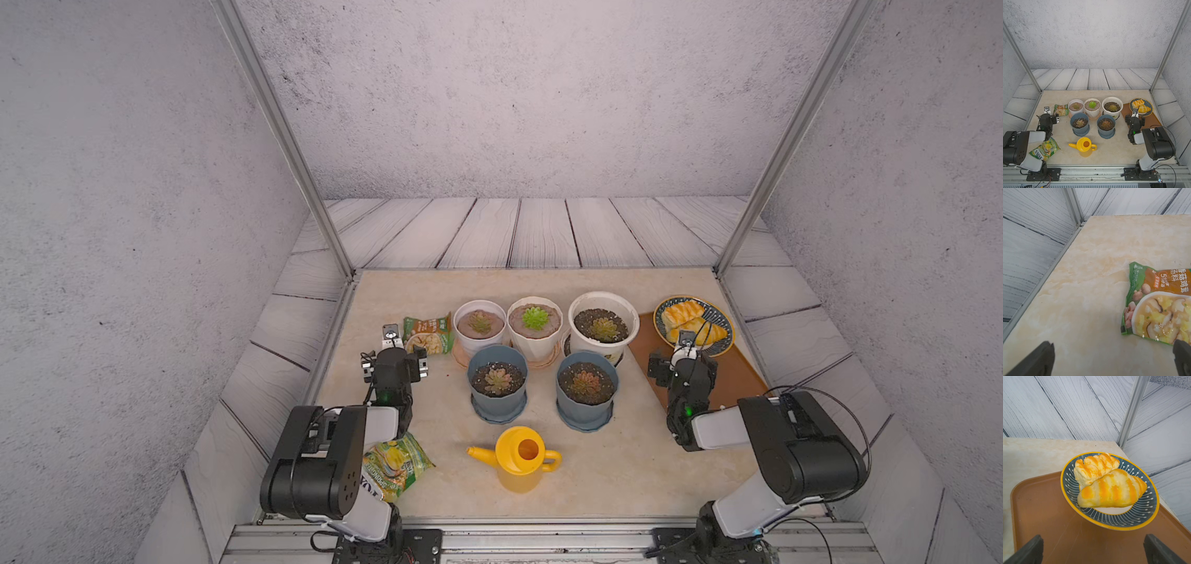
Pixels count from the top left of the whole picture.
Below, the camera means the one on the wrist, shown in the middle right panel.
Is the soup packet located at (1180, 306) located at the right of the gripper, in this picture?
yes
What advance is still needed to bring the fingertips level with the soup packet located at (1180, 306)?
Ignoring sideways offset, the soup packet located at (1180, 306) is ahead of the fingertips along the gripper's axis by 0.074 meters.
